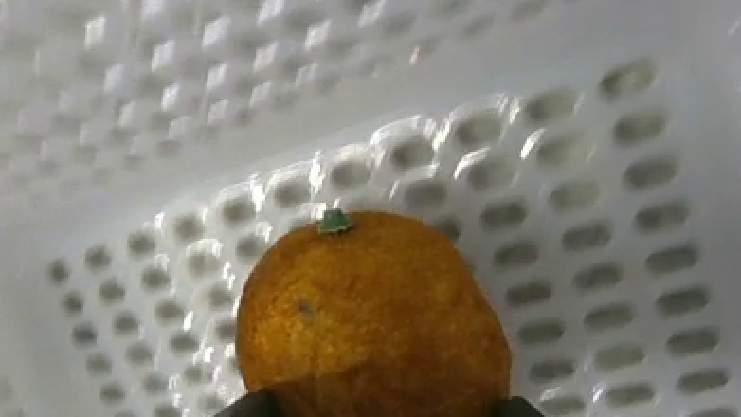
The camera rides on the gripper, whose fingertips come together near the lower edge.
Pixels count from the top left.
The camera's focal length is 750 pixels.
fingertips to the yellow-orange fruit (centimetres) ... 2.6
range to the basket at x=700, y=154 from gripper tips (centimetres) ... 8.1
